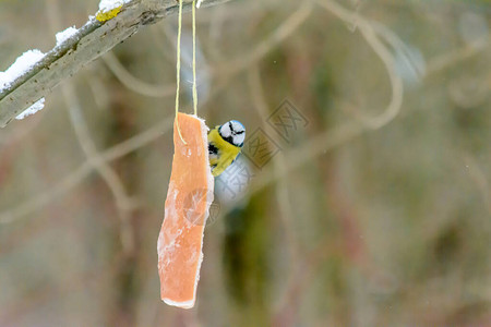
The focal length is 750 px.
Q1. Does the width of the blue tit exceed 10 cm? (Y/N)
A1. N

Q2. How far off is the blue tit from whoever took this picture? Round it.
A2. about 105 cm

